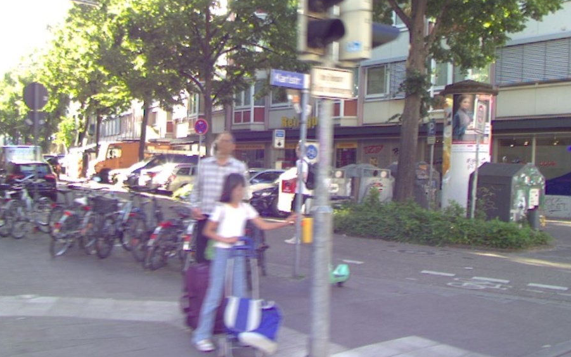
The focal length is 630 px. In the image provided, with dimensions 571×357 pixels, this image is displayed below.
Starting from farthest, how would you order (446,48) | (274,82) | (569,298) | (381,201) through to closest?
(274,82)
(446,48)
(381,201)
(569,298)

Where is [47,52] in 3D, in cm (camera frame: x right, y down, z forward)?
(-1615, -824, 4116)

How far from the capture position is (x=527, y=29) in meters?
25.6

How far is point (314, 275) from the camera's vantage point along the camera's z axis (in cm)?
737

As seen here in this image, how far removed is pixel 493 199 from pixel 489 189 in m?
0.27

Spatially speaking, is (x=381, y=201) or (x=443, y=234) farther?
(x=381, y=201)

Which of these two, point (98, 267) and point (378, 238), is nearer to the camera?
point (98, 267)

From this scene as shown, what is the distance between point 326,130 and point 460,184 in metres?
12.4

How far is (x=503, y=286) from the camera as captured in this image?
8.72m

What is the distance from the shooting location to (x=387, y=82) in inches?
1178

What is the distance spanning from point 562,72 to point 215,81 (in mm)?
13176

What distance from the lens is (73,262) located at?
8622mm

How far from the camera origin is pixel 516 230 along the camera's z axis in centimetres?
1453

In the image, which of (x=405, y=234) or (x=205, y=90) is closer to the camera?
(x=405, y=234)

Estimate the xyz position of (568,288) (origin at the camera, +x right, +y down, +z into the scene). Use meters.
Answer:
(3.71, 1.41, 8.91)

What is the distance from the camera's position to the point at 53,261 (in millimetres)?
8564

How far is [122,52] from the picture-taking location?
33.9 metres

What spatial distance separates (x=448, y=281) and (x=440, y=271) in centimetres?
79

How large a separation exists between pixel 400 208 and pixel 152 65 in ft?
45.5

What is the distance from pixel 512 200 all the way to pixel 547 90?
33.4 feet

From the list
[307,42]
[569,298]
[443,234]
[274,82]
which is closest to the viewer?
[307,42]

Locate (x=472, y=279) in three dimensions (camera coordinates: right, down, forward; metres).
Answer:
(2.57, 1.36, 9.18)

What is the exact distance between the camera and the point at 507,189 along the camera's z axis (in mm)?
16536
